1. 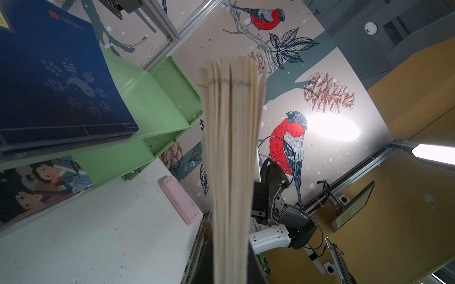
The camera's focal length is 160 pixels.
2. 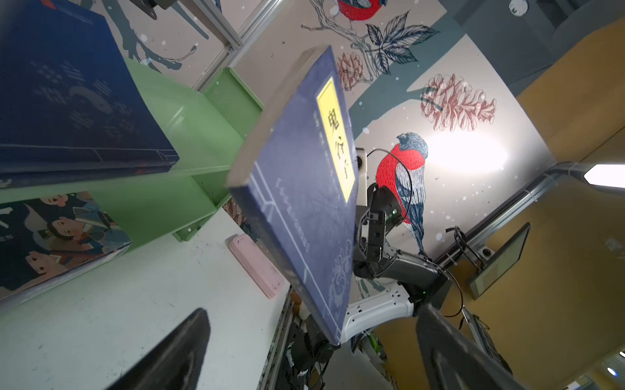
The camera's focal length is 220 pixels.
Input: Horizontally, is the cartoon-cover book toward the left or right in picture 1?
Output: left
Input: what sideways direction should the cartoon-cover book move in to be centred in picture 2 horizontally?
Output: right
